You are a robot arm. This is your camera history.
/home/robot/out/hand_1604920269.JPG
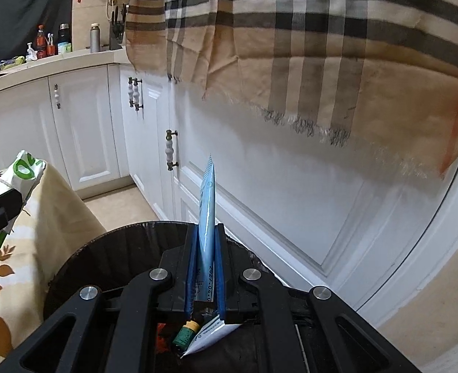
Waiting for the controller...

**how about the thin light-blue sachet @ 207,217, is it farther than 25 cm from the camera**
Nope

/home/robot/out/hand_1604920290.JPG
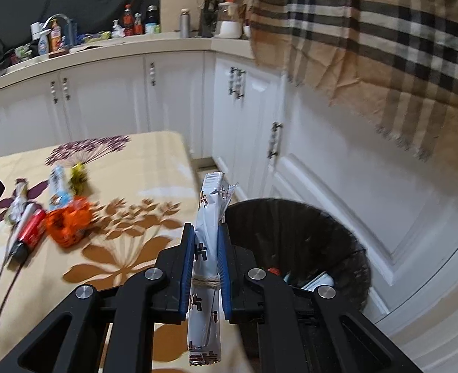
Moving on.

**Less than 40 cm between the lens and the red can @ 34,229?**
Yep

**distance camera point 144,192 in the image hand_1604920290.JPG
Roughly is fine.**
It's 27 cm away.

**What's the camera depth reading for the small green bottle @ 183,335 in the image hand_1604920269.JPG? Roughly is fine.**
Somewhere near 26 cm.

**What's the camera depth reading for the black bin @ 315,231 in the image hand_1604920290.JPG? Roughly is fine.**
It's about 38 cm away.

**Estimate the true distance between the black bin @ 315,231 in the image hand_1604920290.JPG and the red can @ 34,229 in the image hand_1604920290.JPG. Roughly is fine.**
About 43 cm apart.

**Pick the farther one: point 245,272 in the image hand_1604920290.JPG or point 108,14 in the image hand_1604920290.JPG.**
It would be point 108,14 in the image hand_1604920290.JPG.

